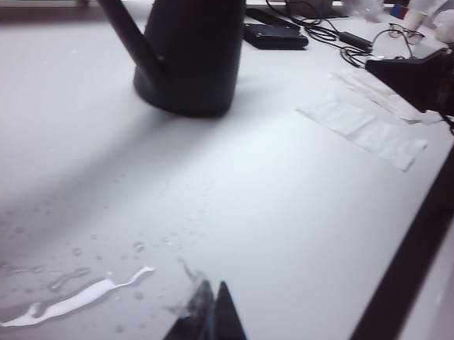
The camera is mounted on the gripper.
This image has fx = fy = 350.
| sideways alignment to the spilled puddle located at column 69, row 306 | Left 10.1 cm |
| fingertips to the spilled puddle located at column 69, row 306 along approach axis | 8.1 cm |
